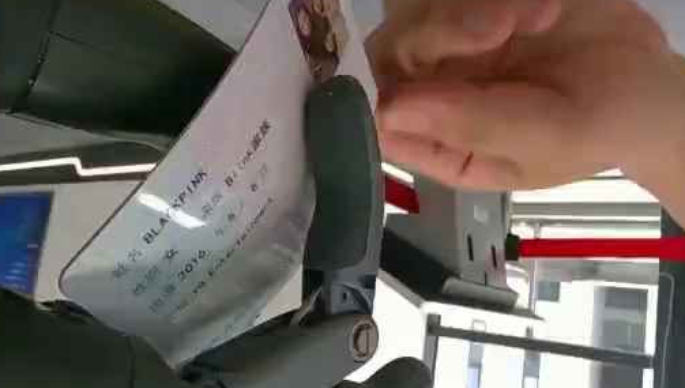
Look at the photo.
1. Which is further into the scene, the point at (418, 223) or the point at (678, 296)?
point at (678, 296)
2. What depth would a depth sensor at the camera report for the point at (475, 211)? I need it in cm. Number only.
116.0
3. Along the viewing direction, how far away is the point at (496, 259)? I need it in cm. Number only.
121.7
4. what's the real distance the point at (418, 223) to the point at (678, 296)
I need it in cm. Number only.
230.4
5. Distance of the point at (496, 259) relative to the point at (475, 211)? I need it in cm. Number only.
12.7
